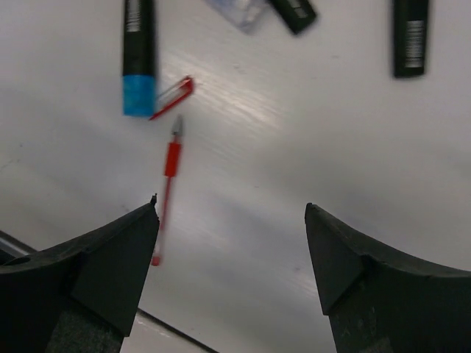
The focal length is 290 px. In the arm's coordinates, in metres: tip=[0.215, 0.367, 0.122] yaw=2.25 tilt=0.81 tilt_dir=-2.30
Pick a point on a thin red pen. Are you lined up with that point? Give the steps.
Thin red pen: at (174, 151)
Where the gripper would land if it went straight down: (255, 188)
Gap right in the picture ≈ -0.070 m
Gap up in the picture ≈ 0.032 m
Picture right, in the arm's axes = (cos(yaw), sin(yaw)) = (cos(2.25), sin(2.25)) = (-0.628, 0.778)
Picture up, in the arm's axes = (-sin(yaw), cos(yaw)) = (-0.778, -0.628)
Move = gap right × picture right + gap up × picture up = -0.070 × (-0.628, 0.778) + 0.032 × (-0.778, -0.628) = (0.019, -0.075) m
Target = tip + move = (0.215, 0.367) + (0.019, -0.075) = (0.234, 0.292) m
Distance to move = √(0.019² + (-0.075)²) = 0.077 m
Lined up (within 0.02 m)? 0.077 ≥ 0.02, so no
